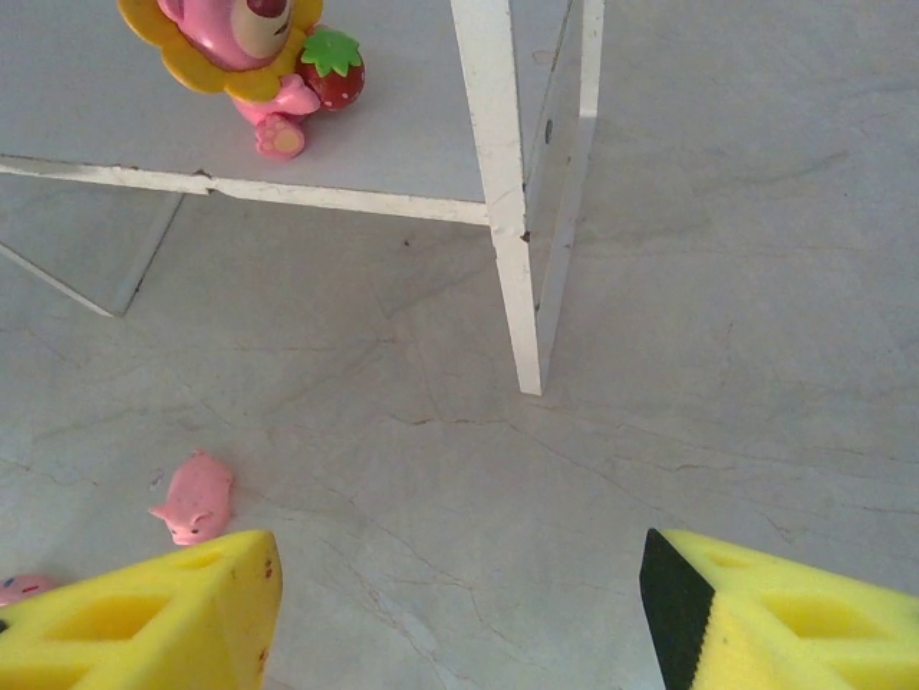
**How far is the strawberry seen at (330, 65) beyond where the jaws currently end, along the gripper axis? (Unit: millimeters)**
about 117 millimeters

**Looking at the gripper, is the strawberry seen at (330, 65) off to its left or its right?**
left

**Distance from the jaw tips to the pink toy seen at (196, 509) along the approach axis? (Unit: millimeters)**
about 154 millimeters

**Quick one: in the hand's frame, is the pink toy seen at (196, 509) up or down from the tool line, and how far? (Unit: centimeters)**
13.1 centimeters down

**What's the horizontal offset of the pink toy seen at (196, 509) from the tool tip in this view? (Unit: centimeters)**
13.5 centimeters left

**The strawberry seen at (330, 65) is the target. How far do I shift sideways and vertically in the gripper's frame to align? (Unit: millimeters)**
38 millimeters left / 74 millimeters up

